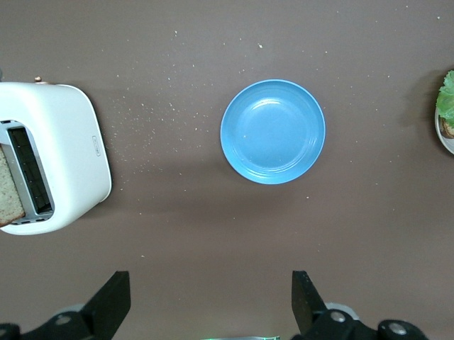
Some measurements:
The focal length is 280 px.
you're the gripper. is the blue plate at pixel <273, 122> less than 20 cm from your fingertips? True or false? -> false
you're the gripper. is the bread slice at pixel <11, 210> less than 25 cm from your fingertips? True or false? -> false
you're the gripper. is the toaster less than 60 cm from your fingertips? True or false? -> true
